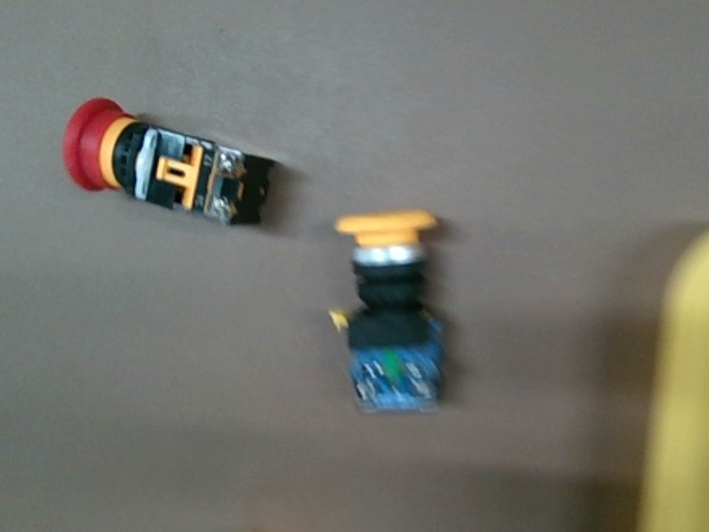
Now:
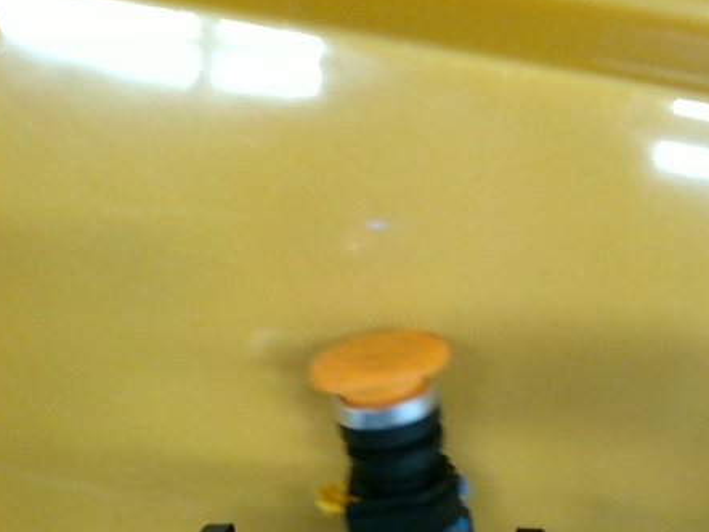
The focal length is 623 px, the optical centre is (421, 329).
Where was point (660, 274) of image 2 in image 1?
out of view
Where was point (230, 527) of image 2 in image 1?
on the gripper
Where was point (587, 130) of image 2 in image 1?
out of view
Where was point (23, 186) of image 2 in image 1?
out of view
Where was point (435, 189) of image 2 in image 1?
out of view
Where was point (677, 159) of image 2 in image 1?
out of view
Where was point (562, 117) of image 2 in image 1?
out of view
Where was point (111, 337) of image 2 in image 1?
out of view
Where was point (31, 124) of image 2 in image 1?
out of view
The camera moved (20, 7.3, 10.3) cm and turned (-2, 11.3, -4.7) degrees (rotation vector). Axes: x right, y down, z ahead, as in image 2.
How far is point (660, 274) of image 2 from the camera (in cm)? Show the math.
Match in image 1: out of view, so can't triangulate
Depth: about 18.8 cm
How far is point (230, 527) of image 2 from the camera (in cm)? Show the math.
Match in image 1: it moves with the camera, so can't triangulate
Depth: about 15.5 cm
